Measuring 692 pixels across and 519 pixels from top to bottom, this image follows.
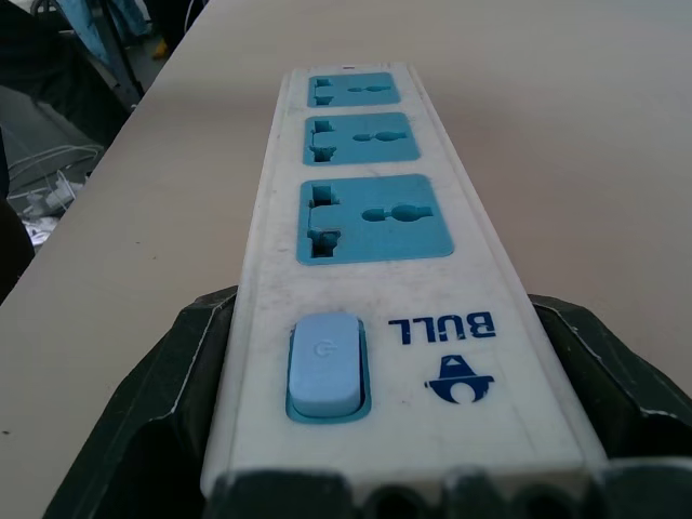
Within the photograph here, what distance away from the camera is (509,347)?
0.069 m

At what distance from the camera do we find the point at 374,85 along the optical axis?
0.154 metres

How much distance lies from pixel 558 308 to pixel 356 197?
0.050 metres

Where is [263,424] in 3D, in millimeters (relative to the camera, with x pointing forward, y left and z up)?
(62, 11, -24)

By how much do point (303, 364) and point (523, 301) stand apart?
4.2 centimetres

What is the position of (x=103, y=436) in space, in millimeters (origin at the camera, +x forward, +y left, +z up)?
(58, 32, -24)

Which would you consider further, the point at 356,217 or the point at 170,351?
the point at 356,217

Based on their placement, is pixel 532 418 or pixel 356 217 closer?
pixel 532 418

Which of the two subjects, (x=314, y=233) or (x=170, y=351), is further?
(x=314, y=233)

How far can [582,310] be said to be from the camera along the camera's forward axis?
7.8 centimetres

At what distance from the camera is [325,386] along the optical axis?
2.48 inches

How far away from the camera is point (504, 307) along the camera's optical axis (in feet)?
0.246

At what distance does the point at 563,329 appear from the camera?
7.5 centimetres

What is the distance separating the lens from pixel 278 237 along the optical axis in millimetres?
93

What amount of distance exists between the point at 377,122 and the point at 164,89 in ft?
0.775

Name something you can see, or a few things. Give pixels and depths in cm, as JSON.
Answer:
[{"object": "switch", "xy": [325, 366], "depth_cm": 6.5}]

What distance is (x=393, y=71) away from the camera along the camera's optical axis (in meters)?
0.165
